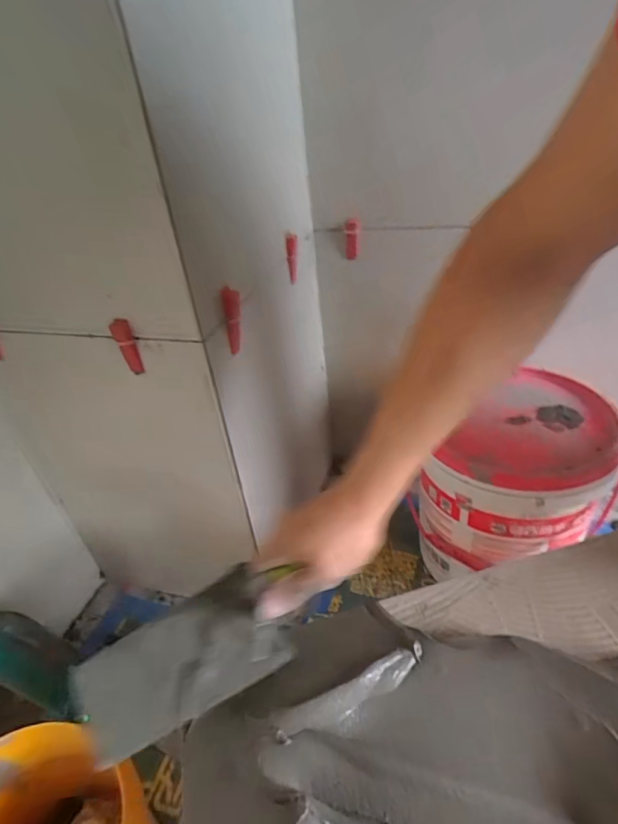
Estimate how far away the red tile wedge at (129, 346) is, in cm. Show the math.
Edge pixels: (114, 318), (143, 373)
Physical size ≈ 7.7 cm
Size in the image = √((143 − 114)² + (373 − 318)²) = 62 px
Focal length ≈ 480 px
Depth = focal length × physical size / size in the image = 480 × 7.7 / 62 = 59.6 cm
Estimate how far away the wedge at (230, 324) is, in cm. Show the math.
Edge pixels: (228, 286), (235, 355)
Physical size ≈ 8.9 cm
Size in the image = √((235 − 228)² + (355 − 286)²) = 69 px
Depth = focal length × physical size / size in the image = 480 × 8.9 / 69 = 61.9 cm
